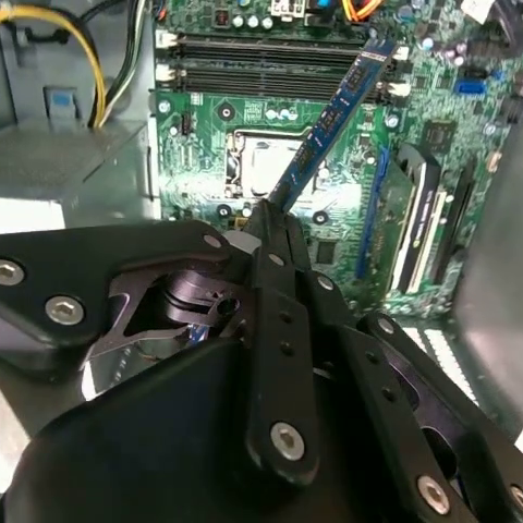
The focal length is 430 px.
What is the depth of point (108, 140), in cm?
27.1
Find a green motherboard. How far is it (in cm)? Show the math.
Position in the image: (248, 70)
Edges: (158, 151), (498, 160)
Size in the image = √((498 - 158)² + (160 - 151)²) = 340 px
Actual size ≈ 24.1 cm
Depth = focal length × actual size / size in the image = 430 × 24.1 / 340 = 30.5 cm
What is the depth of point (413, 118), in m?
0.293
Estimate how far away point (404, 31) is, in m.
0.266
